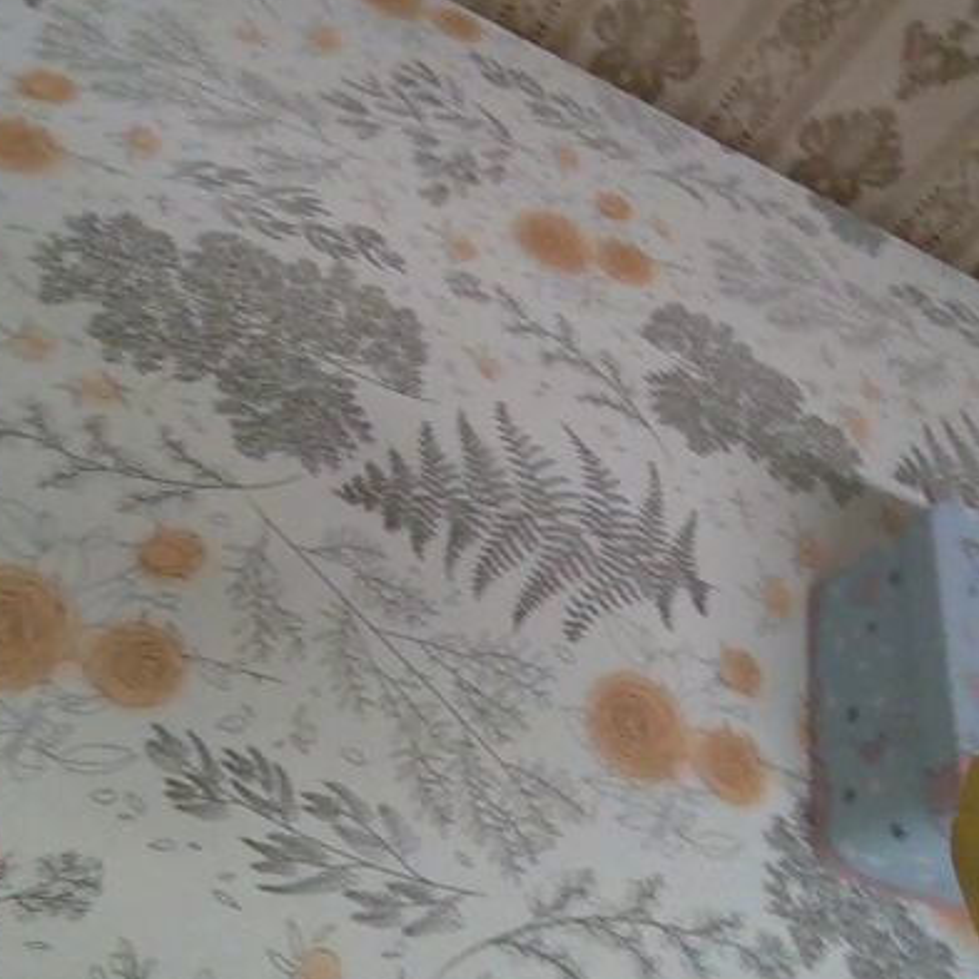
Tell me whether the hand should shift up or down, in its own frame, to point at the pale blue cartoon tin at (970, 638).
Down.
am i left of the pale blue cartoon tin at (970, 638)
Yes.
